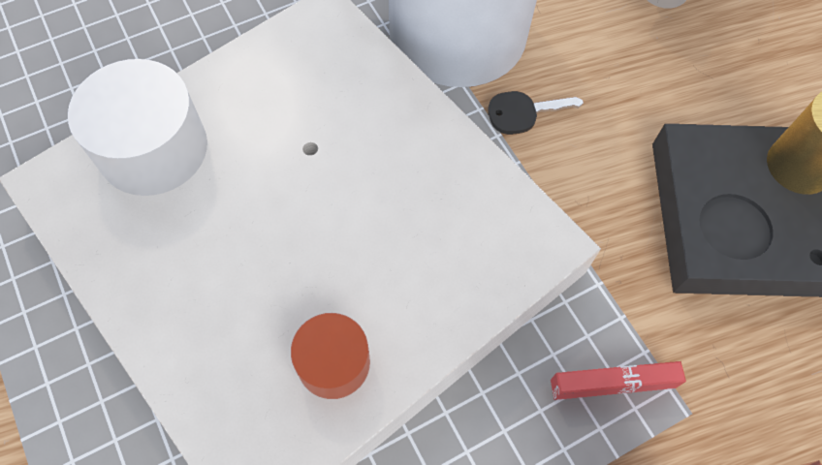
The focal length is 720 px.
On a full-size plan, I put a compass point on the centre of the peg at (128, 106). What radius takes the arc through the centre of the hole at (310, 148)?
roughly 78 mm

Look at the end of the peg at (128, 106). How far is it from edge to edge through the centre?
roughly 54 mm

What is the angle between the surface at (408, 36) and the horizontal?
roughly 90 degrees

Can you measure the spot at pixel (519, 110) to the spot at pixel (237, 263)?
roughly 179 mm

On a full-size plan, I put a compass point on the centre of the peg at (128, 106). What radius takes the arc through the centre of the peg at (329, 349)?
roughly 144 mm

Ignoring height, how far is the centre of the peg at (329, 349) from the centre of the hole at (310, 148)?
roughly 110 mm

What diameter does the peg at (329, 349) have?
roughly 32 mm

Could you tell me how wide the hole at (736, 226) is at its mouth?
roughly 36 mm

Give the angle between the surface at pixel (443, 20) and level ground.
roughly 90 degrees

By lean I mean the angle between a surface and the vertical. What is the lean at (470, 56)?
roughly 0 degrees

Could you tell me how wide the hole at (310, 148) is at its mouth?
roughly 8 mm

